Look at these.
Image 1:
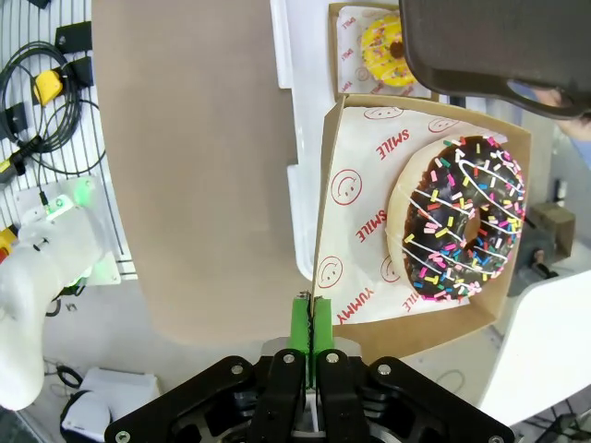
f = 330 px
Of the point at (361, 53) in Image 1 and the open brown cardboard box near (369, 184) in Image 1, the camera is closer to the open brown cardboard box near (369, 184) in Image 1.
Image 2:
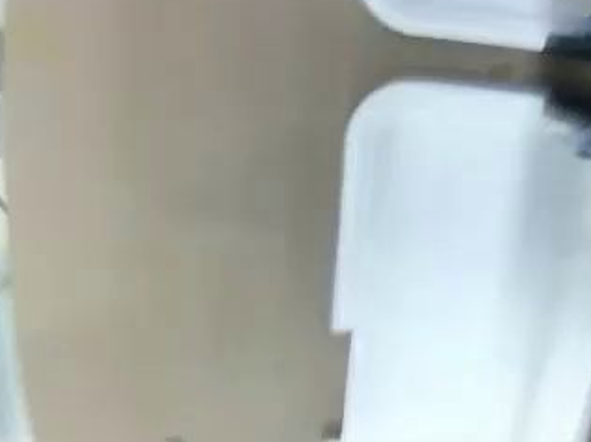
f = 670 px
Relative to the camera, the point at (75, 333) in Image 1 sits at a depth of 1.67 m.
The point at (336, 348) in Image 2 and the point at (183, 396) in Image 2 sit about 0.13 m from each other.
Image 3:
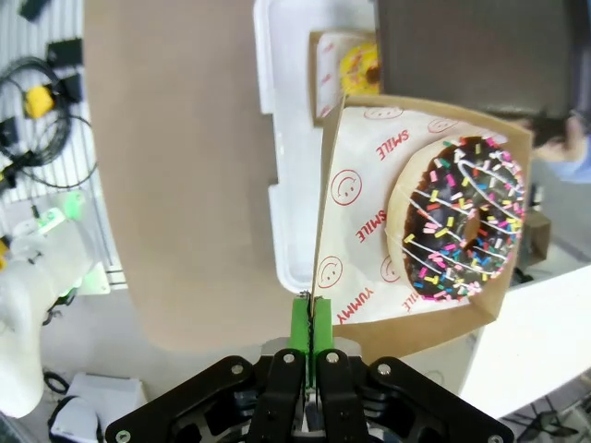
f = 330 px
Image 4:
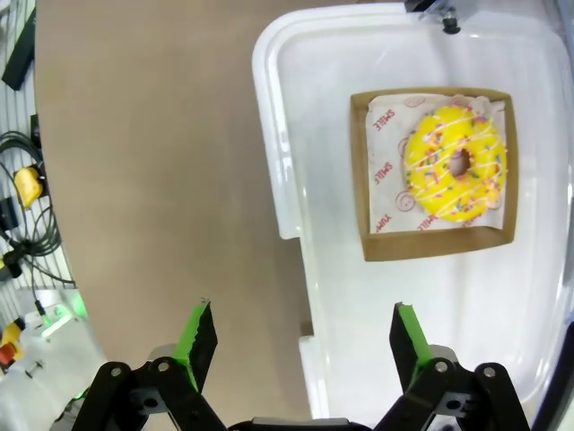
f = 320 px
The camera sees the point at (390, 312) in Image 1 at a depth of 0.20 m.
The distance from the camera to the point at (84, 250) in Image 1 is 0.57 m.
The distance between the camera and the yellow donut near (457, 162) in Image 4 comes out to 0.23 m.
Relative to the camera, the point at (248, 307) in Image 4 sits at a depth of 0.32 m.
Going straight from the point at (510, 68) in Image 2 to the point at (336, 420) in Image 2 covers 0.31 m.
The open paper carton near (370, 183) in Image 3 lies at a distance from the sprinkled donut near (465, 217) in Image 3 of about 0.05 m.
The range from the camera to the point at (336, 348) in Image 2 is 0.51 m.
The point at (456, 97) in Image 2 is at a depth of 0.43 m.
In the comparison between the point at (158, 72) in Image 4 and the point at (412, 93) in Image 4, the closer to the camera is the point at (412, 93) in Image 4.
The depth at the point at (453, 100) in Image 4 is 0.22 m.
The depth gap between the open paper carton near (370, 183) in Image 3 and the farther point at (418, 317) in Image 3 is 0.04 m.
